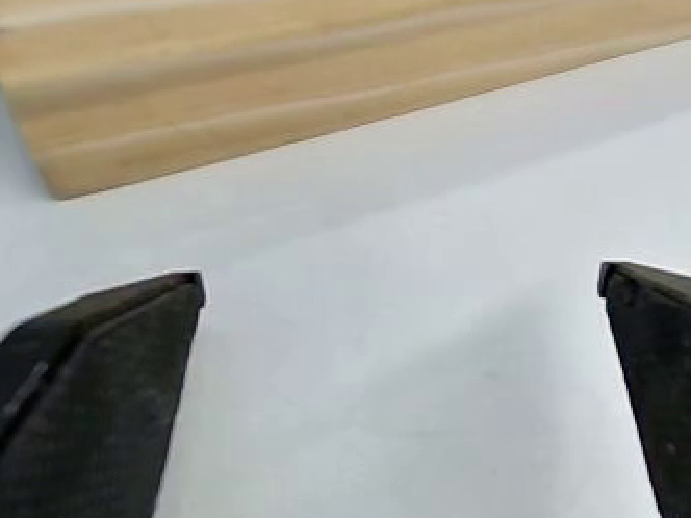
Query: Estimate, in the real 3D scene, the distance from pixel (658, 30) to pixel (57, 346). Use centimeters.
Result: ~15.1 centimetres
Query: Estimate, in the real 3D scene, the distance from pixel (202, 217) to pixel (483, 377). Use centimeters.
Result: ~5.9 centimetres
Query: Estimate, in the real 3D scene, the distance from pixel (175, 471) to pixel (398, 439). Use centimeters.
Result: ~3.5 centimetres
Query: depth of pixel (57, 346)
Use centimeters.
Result: ~7.2 centimetres
Query: From the camera, how far is pixel (658, 30) (centimeters)?
Result: ~15.0 centimetres
